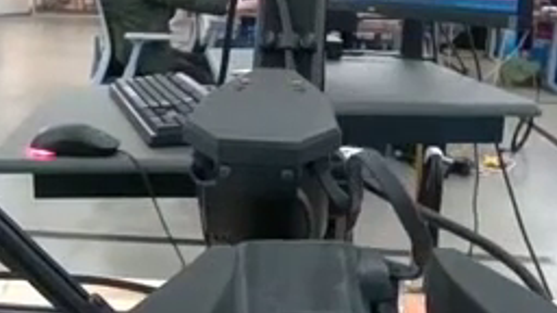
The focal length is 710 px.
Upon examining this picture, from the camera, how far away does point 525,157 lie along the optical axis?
172.55 inches

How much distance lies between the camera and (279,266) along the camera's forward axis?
24.3 centimetres

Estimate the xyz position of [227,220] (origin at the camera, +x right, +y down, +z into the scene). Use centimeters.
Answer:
(-2.2, 2.7, 29.9)

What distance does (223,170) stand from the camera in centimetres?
28.6

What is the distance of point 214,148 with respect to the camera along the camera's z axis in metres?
0.28

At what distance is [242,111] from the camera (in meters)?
0.30

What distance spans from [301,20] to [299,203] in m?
0.15

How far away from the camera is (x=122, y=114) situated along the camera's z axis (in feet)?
3.75

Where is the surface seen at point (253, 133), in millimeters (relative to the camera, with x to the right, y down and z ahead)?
(-10, -9, 283)

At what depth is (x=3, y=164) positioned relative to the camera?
2.967ft

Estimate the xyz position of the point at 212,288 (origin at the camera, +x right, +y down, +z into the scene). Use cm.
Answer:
(-0.8, 1.6, 8.8)

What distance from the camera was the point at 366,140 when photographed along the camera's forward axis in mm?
1007

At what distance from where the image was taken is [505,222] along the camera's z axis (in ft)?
10.82

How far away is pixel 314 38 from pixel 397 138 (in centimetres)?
62.2
